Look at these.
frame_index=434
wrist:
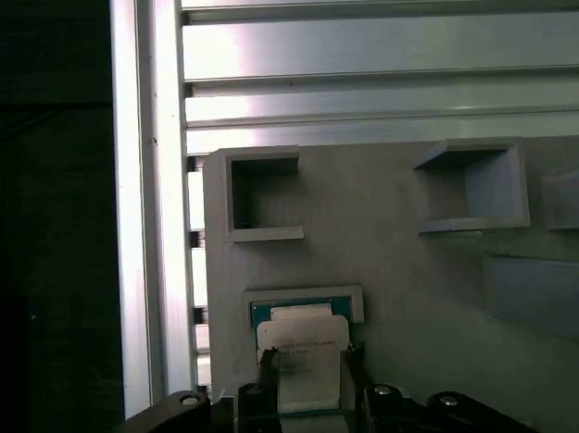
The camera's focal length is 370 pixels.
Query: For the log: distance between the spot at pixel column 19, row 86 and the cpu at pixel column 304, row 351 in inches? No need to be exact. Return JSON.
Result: {"estimate_in": 49}
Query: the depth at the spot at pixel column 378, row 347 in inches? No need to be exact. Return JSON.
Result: {"estimate_in": 7}
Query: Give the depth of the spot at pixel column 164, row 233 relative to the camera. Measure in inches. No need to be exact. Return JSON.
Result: {"estimate_in": 8}
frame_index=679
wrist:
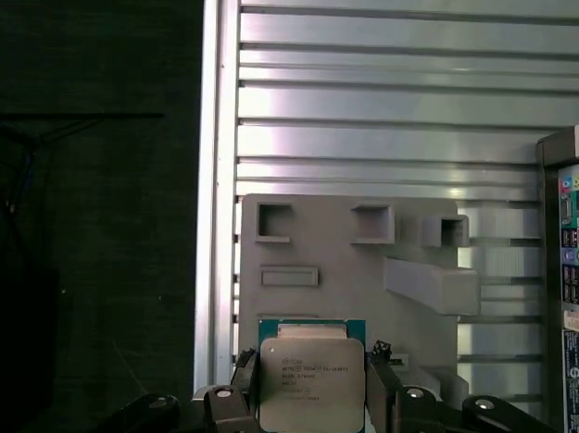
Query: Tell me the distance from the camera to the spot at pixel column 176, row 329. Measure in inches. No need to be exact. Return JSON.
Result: {"estimate_in": 46}
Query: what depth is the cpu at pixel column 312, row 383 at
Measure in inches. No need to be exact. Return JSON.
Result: {"estimate_in": 6}
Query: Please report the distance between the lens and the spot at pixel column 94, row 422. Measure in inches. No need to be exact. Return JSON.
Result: {"estimate_in": 45}
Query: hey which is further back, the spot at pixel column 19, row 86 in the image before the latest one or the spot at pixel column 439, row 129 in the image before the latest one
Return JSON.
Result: {"estimate": "spot at pixel column 19, row 86 in the image before the latest one"}
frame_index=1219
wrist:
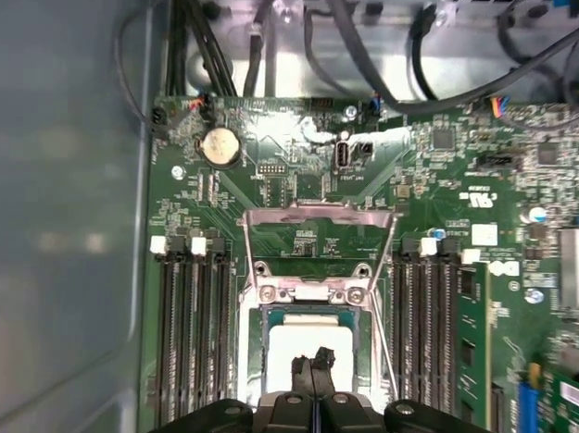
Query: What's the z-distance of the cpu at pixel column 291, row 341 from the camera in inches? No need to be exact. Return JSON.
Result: {"estimate_in": 7}
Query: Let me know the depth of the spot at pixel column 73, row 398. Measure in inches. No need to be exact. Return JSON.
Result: {"estimate_in": 5}
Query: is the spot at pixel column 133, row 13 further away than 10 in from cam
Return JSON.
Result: {"estimate": false}
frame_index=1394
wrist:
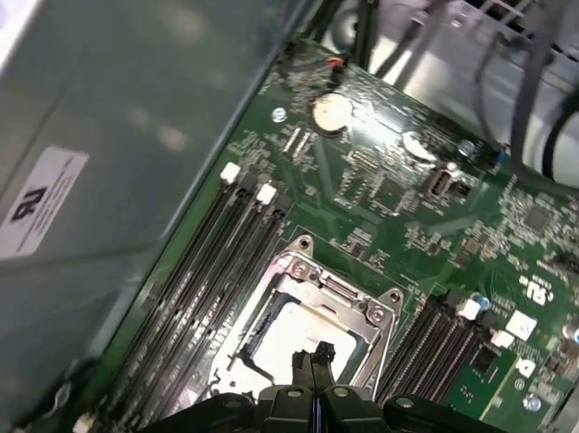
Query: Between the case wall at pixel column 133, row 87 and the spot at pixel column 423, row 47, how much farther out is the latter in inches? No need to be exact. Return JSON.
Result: {"estimate_in": 5}
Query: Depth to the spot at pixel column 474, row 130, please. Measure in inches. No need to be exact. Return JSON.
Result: {"estimate_in": 8}
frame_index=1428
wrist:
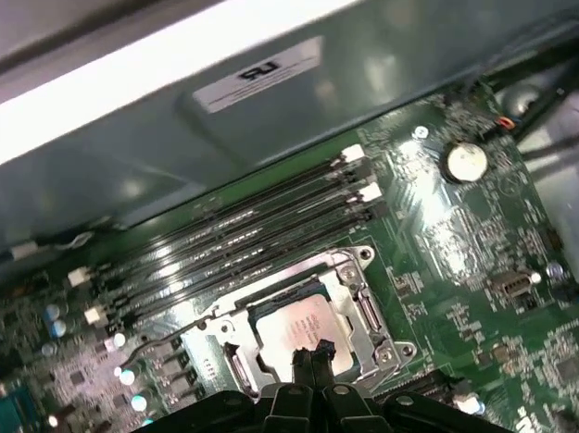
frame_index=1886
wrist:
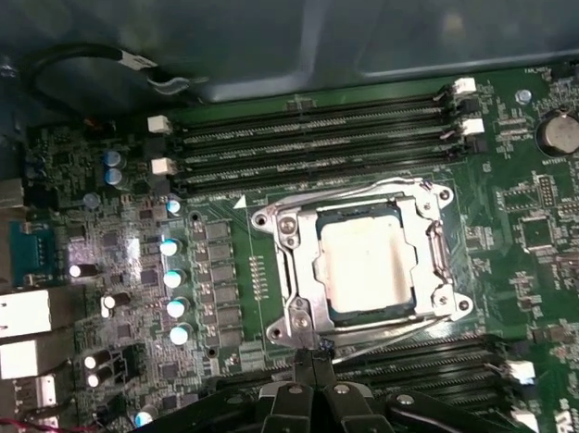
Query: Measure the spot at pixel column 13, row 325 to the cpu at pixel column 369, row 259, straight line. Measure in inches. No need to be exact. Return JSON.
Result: {"estimate_in": 6}
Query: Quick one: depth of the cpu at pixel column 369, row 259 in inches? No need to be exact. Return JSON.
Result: {"estimate_in": 7}
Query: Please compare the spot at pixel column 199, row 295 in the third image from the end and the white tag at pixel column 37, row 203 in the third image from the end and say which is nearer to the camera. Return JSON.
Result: {"estimate": "white tag at pixel column 37, row 203 in the third image from the end"}
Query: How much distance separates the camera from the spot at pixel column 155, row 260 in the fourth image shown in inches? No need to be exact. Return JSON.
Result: {"estimate_in": 8}
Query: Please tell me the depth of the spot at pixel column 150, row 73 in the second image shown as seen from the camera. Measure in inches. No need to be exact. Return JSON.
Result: {"estimate_in": 48}
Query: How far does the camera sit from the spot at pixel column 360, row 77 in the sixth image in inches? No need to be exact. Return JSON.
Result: {"estimate_in": 7}
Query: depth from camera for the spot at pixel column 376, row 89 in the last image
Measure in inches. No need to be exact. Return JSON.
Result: {"estimate_in": 8}
